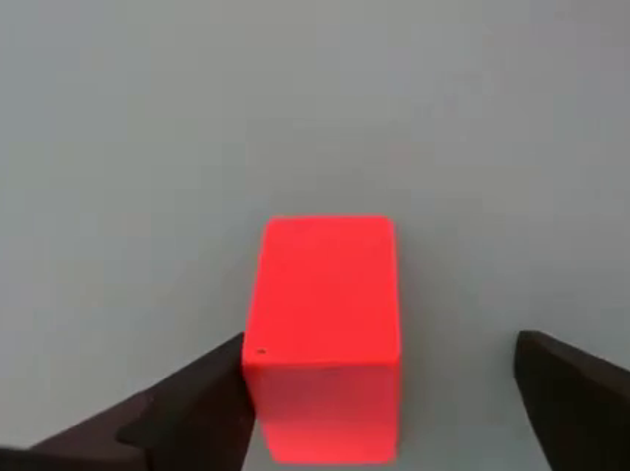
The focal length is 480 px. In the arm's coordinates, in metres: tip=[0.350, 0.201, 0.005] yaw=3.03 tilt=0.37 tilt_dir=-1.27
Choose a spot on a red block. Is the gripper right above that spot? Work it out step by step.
Red block: at (327, 319)
Where the gripper would land: (388, 348)
Offset right in the image ~ -0.009 m
Offset up in the image ~ 0.010 m
Image right, in the arm's axes = (cos(yaw), sin(yaw)) = (cos(3.03), sin(3.03)) = (-0.994, 0.111)
Image up, in the arm's axes = (-sin(yaw), cos(yaw)) = (-0.111, -0.994)
Move = offset right * image right + offset up * image up = -0.009 * (-0.994, 0.111) + 0.010 * (-0.111, -0.994) = (0.008, -0.011) m
Target = tip + move = (0.350, 0.201) + (0.008, -0.011) = (0.358, 0.190) m
Distance to move = sqrt(0.008**2 + (-0.011)**2) = 0.014 m
Lined up (within 0.02 m)? 0.014 < 0.02, so yes
